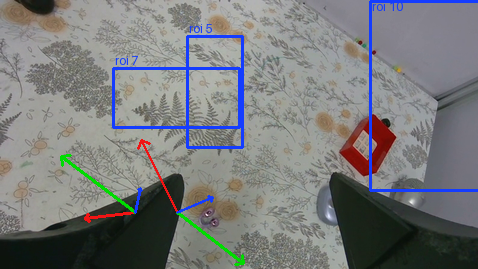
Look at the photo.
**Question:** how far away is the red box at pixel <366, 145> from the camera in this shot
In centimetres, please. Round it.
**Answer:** around 50 cm

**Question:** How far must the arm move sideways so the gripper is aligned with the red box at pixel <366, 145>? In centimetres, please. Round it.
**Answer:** right 21 cm

